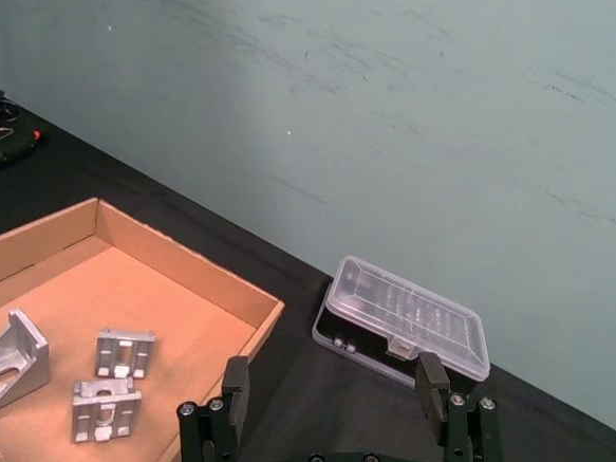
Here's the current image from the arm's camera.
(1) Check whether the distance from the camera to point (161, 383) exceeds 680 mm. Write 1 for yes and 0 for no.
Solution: 0
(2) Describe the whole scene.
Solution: An open cardboard box holding silvery metal parts sits on a black surface at the left, and a clear plastic case rests near a scuffed pale grey-green wall. Two dark gripper fingers reach in from the bottom edge, and part of a dark object with a bit of red shows at the far left.
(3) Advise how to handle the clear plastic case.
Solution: Keep it level and grip it by its sides so the lid stays shut and anything inside doesn't spill.
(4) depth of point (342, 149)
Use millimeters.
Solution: 701 mm
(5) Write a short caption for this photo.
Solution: Robot gripper over a dark work surface
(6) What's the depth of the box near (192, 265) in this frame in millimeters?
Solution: 369 mm
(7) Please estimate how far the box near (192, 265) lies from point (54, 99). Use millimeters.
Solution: 758 mm
